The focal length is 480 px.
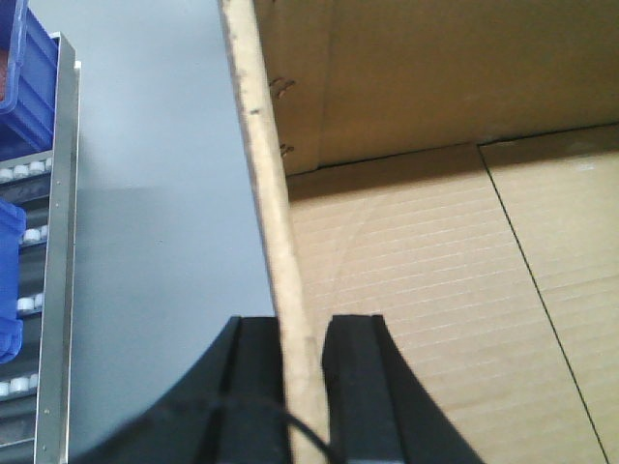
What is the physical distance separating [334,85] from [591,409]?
234mm

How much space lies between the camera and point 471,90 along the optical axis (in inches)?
10.42

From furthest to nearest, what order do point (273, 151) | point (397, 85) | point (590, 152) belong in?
point (590, 152) → point (397, 85) → point (273, 151)

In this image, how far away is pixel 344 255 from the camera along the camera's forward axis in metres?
0.307

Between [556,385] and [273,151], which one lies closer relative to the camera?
[273,151]

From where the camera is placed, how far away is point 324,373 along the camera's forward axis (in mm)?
97

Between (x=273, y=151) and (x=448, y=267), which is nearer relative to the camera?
(x=273, y=151)

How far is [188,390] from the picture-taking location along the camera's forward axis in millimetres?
81

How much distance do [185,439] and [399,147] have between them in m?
0.261

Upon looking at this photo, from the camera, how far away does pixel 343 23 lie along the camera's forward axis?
8.29 inches

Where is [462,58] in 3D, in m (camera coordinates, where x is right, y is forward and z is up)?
(0.082, 0.240, 0.077)

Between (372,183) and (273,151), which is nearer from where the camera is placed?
(273,151)

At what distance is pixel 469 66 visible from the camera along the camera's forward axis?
0.245 metres

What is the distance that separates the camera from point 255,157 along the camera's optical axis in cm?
11.3

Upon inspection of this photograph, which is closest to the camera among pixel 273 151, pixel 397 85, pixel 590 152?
pixel 273 151

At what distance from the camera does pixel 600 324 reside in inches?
11.42

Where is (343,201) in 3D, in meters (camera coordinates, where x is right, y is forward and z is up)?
(0.031, 0.320, 0.007)

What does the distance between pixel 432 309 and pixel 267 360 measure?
21.6 cm

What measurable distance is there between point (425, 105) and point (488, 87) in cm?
3.6

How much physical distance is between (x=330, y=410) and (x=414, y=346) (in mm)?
213

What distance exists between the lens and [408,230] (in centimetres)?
30.9

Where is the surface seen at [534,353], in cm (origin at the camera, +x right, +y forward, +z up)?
(13.9, 28.3, -8.3)
